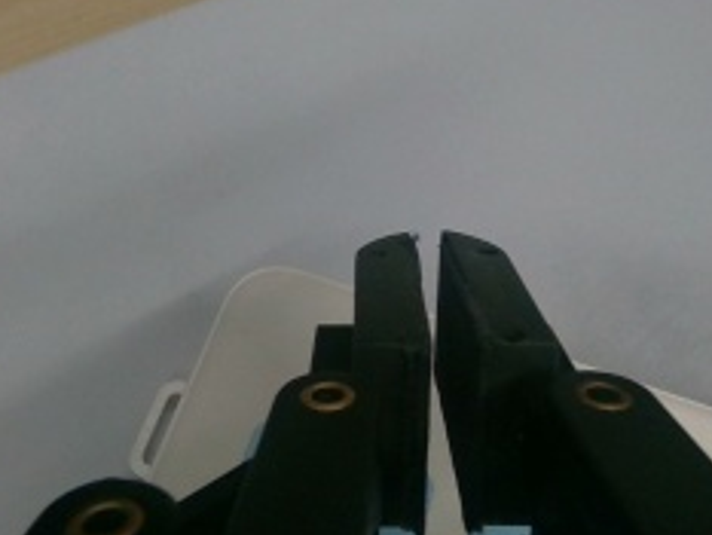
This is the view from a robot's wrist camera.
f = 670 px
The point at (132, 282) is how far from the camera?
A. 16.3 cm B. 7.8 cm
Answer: A. 16.3 cm
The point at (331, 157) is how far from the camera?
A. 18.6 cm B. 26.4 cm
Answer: A. 18.6 cm
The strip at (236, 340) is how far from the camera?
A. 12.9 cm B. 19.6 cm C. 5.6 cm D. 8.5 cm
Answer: A. 12.9 cm
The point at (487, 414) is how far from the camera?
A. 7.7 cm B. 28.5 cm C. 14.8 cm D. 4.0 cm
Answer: A. 7.7 cm
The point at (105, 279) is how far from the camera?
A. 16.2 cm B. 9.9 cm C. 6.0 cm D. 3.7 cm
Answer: A. 16.2 cm
